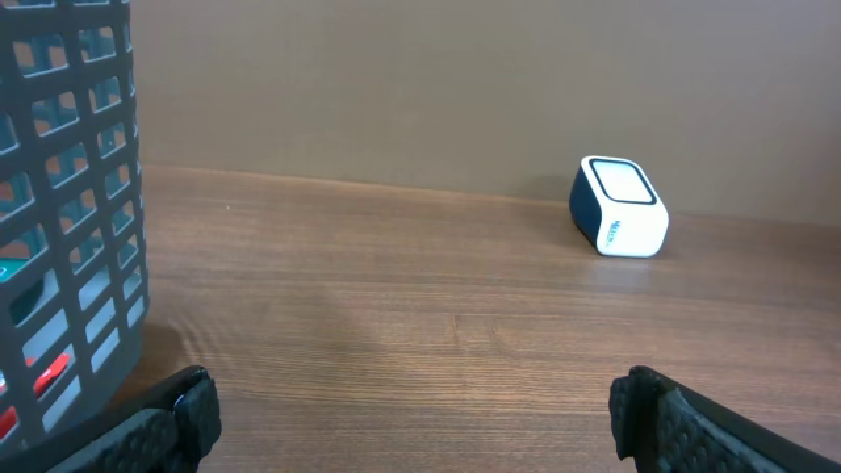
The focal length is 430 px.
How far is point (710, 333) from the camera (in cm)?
41.5
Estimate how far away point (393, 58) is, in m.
0.542
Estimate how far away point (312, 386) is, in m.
0.305
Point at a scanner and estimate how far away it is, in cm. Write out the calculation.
Location: (618, 208)
Edge pixels: (569, 206), (665, 206)
Span in pixels = 665 − 569 = 96 px
Real span ≈ 11.6 cm
Distance from the camera = focal length × real span ÷ span in pixels = 430 × 11.6 ÷ 96 = 52.0 cm
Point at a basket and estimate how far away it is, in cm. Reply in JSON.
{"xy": [66, 197], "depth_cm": 19.1}
